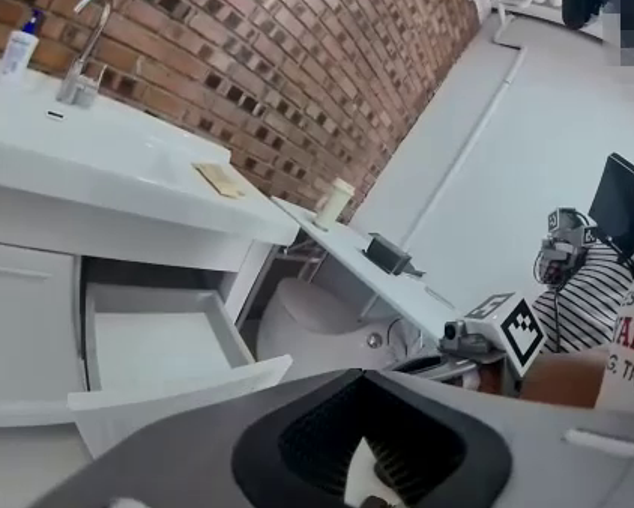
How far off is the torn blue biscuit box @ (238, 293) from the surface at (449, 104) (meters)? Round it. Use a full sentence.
The camera can't see the torn blue biscuit box from here.
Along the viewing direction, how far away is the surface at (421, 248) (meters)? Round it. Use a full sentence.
Along the camera's viewing axis, the surface at (421, 248) is 1.27 meters out.
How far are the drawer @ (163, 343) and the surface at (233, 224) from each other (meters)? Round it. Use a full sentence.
From the drawer @ (163, 343) to the surface at (233, 224) it is 0.28 meters.
